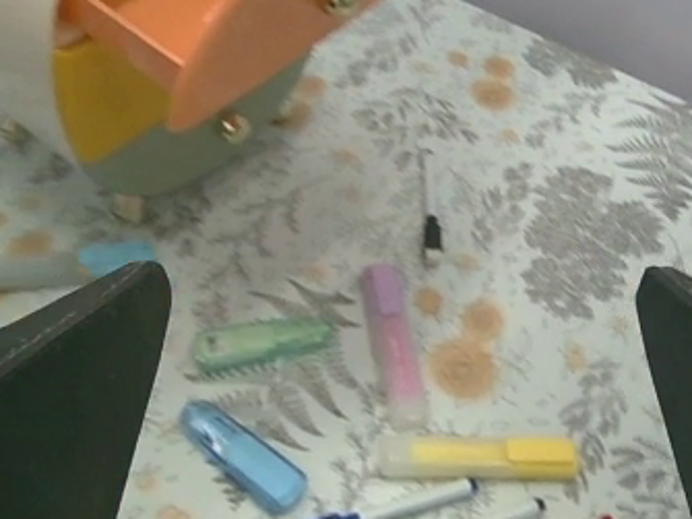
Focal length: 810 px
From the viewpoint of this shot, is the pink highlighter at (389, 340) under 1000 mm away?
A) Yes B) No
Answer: A
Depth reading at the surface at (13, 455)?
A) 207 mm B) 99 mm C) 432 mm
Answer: B
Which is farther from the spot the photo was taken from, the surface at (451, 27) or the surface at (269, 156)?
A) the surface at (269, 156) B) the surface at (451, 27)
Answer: B
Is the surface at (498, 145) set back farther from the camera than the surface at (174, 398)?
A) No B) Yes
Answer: B
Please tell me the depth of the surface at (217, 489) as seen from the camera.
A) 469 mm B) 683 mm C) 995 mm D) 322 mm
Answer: A
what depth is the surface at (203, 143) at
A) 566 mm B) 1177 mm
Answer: A
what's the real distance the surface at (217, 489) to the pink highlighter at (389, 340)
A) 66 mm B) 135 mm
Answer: B
